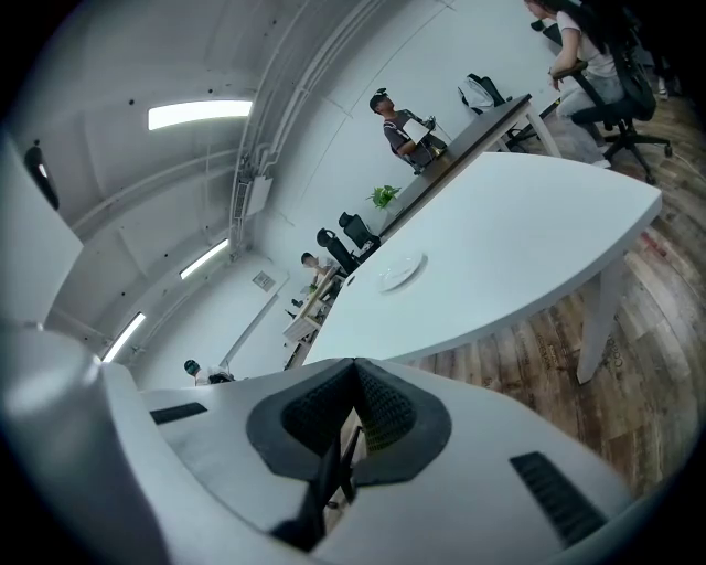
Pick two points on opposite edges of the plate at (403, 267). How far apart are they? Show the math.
Real size ≈ 14.9 cm
Opposite edges: (378, 287), (423, 254)
Size in pixels = √((423 - 378)² + (287 - 254)²) = 56 px
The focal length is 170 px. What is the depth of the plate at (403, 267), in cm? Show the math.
Distance = focal length × real size / size in pixels = 170 × 14.9 / 56 = 45.2 cm
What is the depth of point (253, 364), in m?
3.51
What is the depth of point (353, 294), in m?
0.69
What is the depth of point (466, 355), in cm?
82.0
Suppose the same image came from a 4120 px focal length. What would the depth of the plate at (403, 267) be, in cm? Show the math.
Distance = focal length × real size / size in pixels = 4120 × 14.9 / 56 = 1096.2 cm
